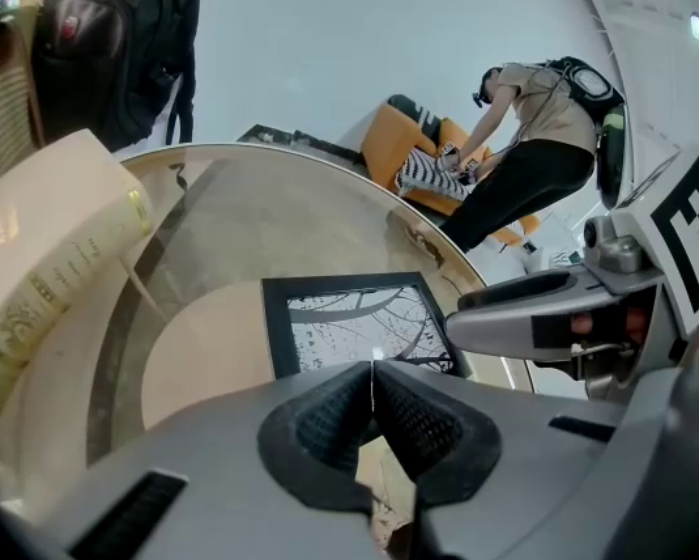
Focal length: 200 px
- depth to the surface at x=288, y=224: 34.2 cm
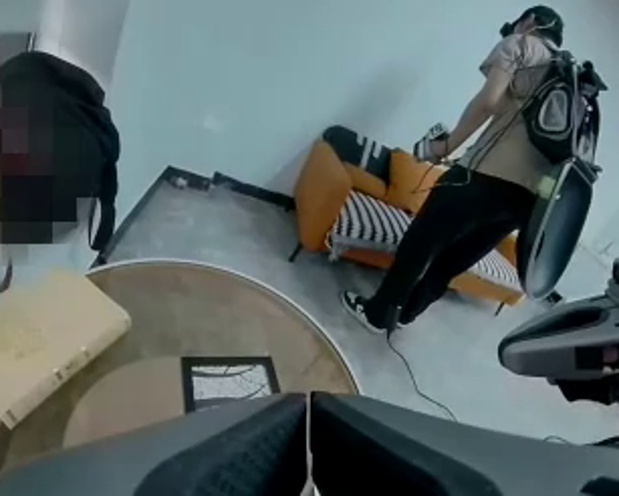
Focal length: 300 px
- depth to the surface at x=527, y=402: 150.3 cm
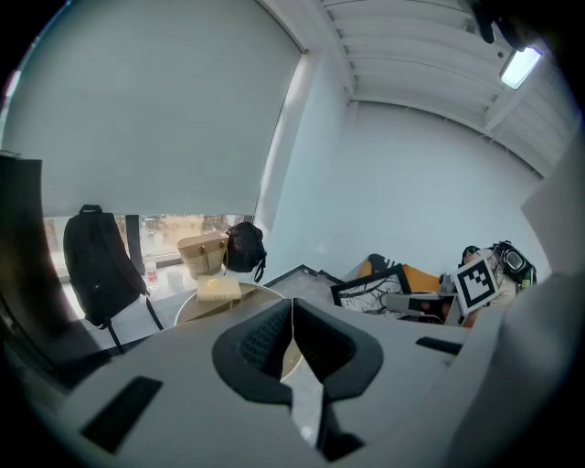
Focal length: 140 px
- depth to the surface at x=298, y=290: 165.4 cm
